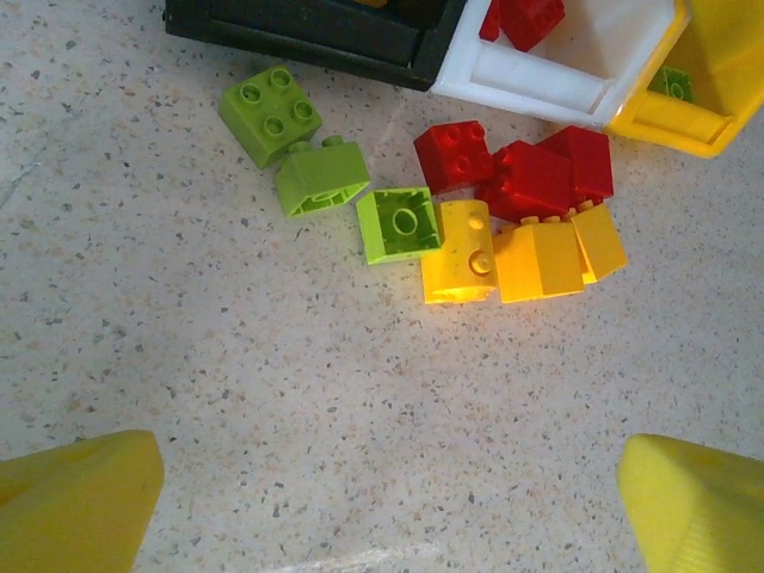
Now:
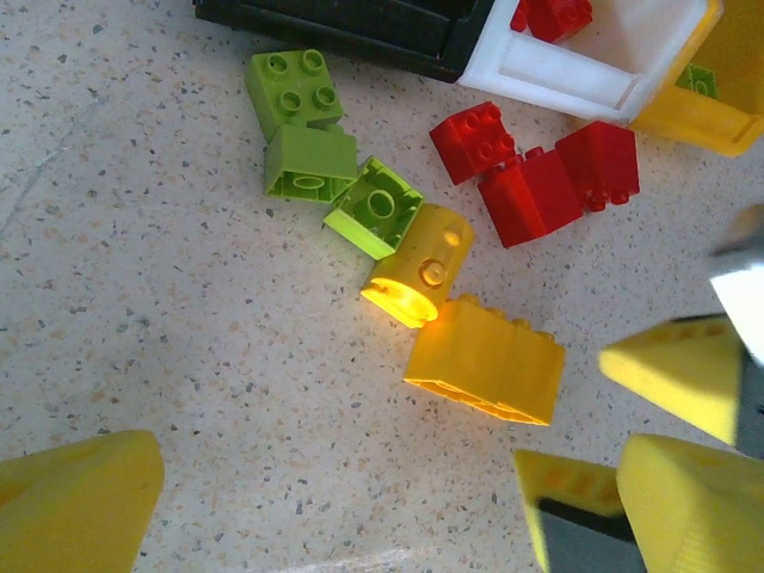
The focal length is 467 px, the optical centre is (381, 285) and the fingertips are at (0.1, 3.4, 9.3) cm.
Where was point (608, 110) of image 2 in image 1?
[581, 115]
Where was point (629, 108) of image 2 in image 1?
[602, 112]
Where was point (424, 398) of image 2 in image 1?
[400, 401]
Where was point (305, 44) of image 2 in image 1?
[277, 57]
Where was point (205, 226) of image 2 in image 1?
[180, 236]
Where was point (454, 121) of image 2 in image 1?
[435, 132]
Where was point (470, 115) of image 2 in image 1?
[452, 128]
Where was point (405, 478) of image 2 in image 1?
[381, 480]
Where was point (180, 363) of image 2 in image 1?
[156, 371]
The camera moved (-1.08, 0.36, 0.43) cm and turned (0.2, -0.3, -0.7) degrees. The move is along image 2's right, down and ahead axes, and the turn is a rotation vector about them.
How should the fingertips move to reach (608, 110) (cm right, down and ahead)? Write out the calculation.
In image 1: (581, 115)
Lens distortion: small
With the camera's turn undone = (581, 115) rotated by (-0.2, 0.3, 0.7) degrees = (586, 119)
Disparity in x = 586 − 608 = -22 px
Pixels from centre = 586 − 381 = 205 px
Depth = (focal length × move right − pixels from centre × move ahead) / disparity = (467 × (-1.08) − 205 × 0.43) / (-22) = (-504.36 − 88.15) / (-22) = -592.51 / (-22) = 26.9 cm
Right of the camera ≈ 13.2 cm
Down from the camera ≈ -10.2 cm
From the fingertips = (right, down, depth) − fingertips = (13.2, -10.2, 26.9) − (0.1, 3.4, 9.3) = (13.1, -13.6, 17.6) cm
Between the fingers? no
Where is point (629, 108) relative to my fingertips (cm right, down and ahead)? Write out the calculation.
In image 1: (602, 112)
Lens distortion: small
With the camera's turn undone = (602, 112) rotated by (-0.2, 0.3, 0.7) degrees = (607, 116)
Disparity in x = 607 − 629 = -22 px
Pixels from centre = 607 − 381 = 226 px
Depth = (focal length × move right − pixels from centre × move ahead) / disparity = (467 × (-1.08) − 226 × 0.43) / (-22) = (-504.36 − 97.18) / (-22) = -601.54 / (-22) = 27.3 cm
Right of the camera ≈ 14.7 cm
Down from the camera ≈ -10.5 cm
From the fingertips = (right, down, depth) − fingertips = (14.7, -10.5, 27.3) − (0.1, 3.4, 9.3) = (14.6, -13.9, 18.0) cm
Between the fingers? no
